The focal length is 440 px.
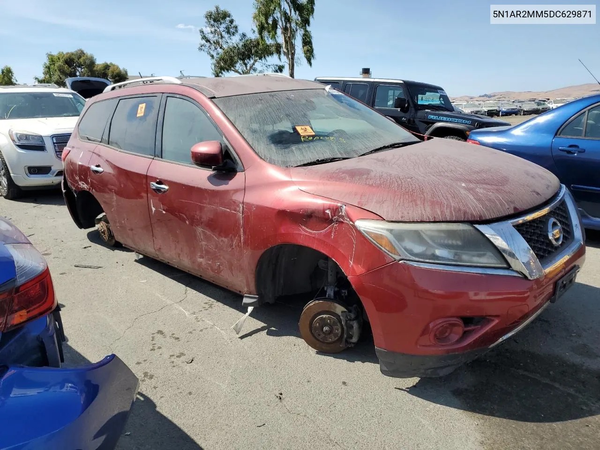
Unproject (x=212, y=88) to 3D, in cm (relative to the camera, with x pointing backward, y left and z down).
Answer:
(-343, 68, -106)

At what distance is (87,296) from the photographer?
392 cm

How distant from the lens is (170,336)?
10.5ft

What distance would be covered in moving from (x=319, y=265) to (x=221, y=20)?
90.9 ft

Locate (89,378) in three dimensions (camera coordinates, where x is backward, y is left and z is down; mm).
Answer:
(-1463, 696, 509)

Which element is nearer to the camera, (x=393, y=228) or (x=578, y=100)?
(x=393, y=228)

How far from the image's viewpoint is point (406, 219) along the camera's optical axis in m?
2.19

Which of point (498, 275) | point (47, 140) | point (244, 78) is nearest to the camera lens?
point (498, 275)

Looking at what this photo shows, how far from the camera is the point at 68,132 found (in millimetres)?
7430

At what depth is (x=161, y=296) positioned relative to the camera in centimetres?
385

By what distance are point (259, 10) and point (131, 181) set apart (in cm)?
2105

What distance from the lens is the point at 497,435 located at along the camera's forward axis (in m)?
2.18

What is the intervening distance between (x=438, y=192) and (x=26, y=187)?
739 centimetres

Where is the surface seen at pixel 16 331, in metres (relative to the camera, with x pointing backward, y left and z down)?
(-1.64, 1.05, 0.39)

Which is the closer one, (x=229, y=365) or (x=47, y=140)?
(x=229, y=365)

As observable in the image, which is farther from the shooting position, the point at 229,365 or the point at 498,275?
the point at 229,365

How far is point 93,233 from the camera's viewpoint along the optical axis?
5711 millimetres

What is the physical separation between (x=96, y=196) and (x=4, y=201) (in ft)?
14.8

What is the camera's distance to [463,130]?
7965 mm

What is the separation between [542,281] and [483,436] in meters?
0.82

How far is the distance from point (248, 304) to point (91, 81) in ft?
46.1

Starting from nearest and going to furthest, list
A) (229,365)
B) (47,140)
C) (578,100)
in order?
(229,365) < (578,100) < (47,140)

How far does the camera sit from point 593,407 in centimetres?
234
